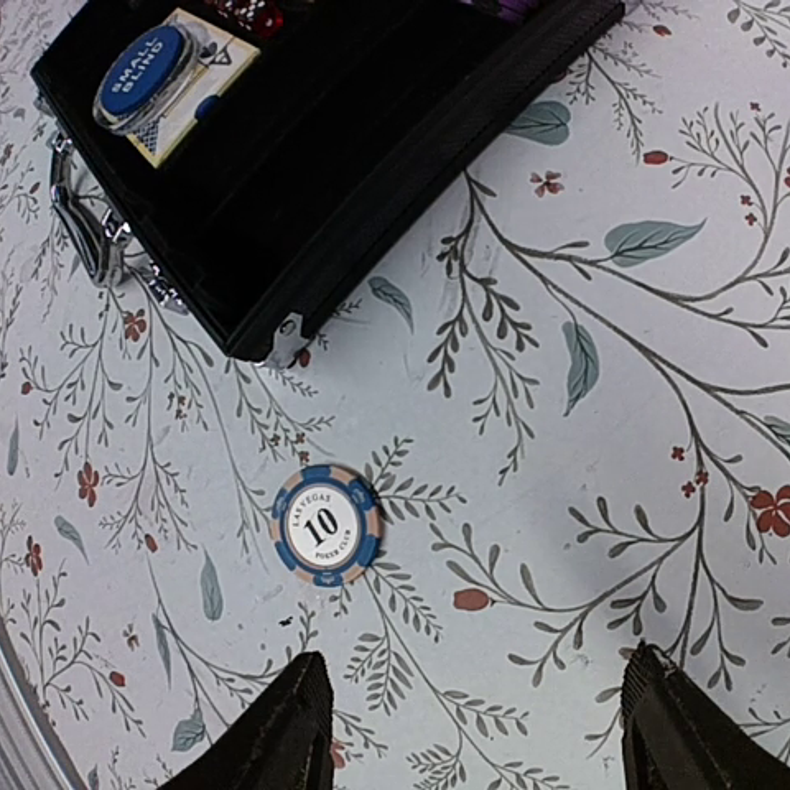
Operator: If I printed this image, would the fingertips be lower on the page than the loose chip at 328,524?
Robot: Yes.
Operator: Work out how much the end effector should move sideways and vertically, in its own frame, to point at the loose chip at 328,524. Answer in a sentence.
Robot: Move the gripper 0.046 meters to the left and 0.024 meters down.
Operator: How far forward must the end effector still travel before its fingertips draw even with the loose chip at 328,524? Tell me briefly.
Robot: 0.076 meters.
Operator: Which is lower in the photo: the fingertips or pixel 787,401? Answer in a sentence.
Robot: In the photo, the fingertips appear lower than pixel 787,401.
